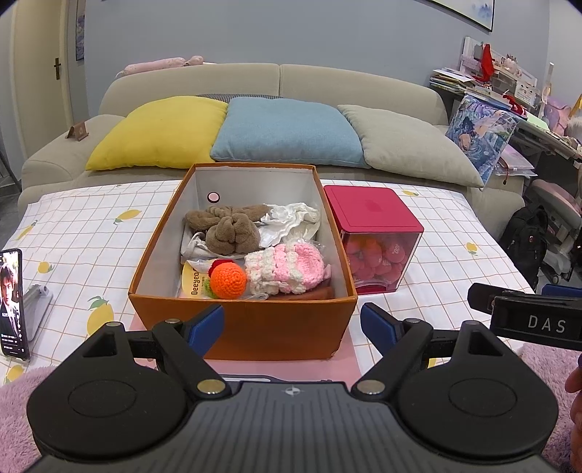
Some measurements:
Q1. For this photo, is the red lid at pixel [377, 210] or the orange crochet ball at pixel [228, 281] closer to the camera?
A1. the orange crochet ball

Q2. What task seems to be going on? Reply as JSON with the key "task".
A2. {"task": "sorting or tidying soft items using an open box"}

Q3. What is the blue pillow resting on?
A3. The blue pillow is on the beige sofa, between two other pillows.

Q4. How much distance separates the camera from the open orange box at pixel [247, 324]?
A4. 25 cm, roughly.

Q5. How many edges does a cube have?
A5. A cube has twelve edges.

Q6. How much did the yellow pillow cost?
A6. Can't tell from a photo.

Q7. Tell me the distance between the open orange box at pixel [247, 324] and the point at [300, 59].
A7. approx 148 cm

